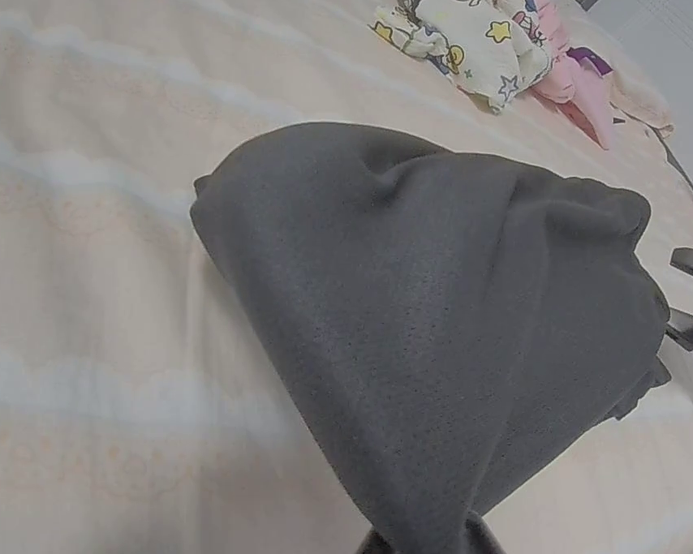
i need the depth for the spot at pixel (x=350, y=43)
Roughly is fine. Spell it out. twenty-nine centimetres
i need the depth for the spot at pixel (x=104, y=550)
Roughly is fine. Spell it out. nine centimetres
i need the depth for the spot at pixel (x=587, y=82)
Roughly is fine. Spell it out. forty-eight centimetres
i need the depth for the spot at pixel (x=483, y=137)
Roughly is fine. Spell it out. thirty-one centimetres
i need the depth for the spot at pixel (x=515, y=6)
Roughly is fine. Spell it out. thirty-nine centimetres
